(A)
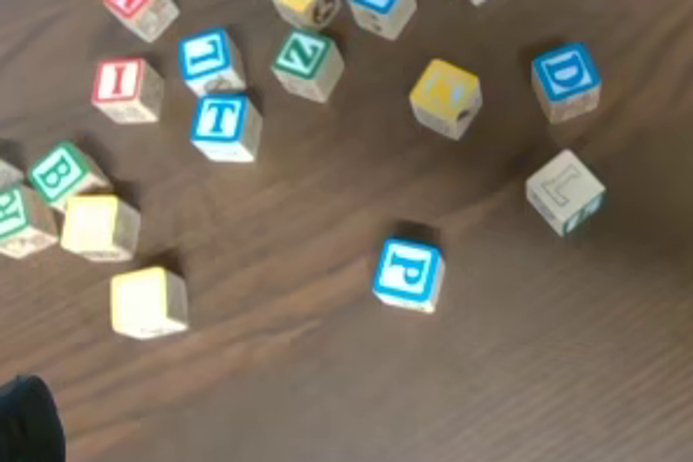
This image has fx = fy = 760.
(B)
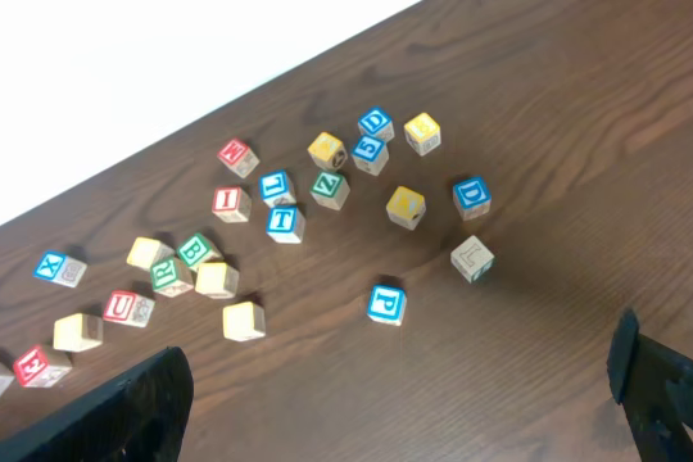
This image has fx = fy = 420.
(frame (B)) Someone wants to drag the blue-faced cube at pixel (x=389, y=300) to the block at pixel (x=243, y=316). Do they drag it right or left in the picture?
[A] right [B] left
B
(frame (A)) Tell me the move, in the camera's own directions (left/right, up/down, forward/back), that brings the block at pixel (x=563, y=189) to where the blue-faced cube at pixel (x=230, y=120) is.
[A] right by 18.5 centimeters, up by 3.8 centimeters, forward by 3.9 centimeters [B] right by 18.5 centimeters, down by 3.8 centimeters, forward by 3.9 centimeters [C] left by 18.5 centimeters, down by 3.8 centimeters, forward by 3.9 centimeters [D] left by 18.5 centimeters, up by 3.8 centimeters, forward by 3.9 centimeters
D
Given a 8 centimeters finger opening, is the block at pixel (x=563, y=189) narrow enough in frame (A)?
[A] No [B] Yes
B
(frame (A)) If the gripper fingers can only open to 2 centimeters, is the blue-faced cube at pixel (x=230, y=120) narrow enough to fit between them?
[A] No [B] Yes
A
